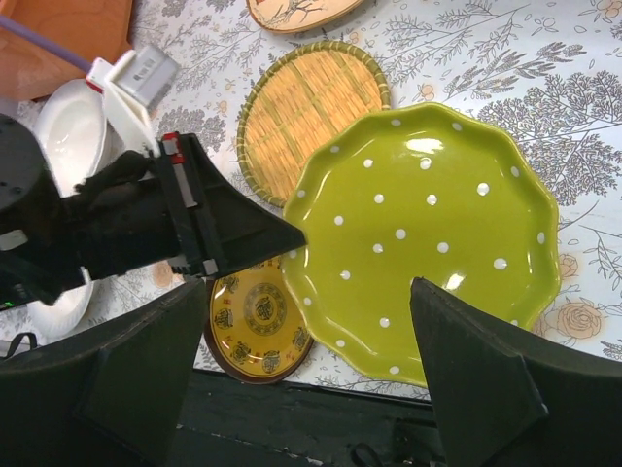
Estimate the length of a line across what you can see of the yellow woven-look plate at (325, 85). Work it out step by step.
Real size ≈ 17.4 cm
Edges: (241, 168), (367, 53)
Apparent size = √((367 - 241)² + (168 - 53)²) = 171 px
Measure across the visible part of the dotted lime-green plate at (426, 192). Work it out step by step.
Real size ≈ 18.7 cm
Edges: (297, 302), (536, 175)
Apparent size = √((536 - 297)² + (302 - 175)²) = 271 px
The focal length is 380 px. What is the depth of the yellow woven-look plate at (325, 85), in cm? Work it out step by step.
Distance from the camera = focal length · real size / apparent size = 380 · 17.4 / 171 = 38.7 cm
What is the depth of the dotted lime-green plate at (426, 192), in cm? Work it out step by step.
Distance from the camera = focal length · real size / apparent size = 380 · 18.7 / 271 = 26.2 cm
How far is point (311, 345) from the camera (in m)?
0.378
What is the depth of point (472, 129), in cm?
24.2
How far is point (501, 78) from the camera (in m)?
0.325
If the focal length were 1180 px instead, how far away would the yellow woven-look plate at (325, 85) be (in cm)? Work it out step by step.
Distance from the camera = focal length · real size / apparent size = 1180 · 17.4 / 171 = 120.1 cm
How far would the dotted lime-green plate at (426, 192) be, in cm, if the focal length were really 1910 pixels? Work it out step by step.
Distance from the camera = focal length · real size / apparent size = 1910 · 18.7 / 271 = 131.8 cm
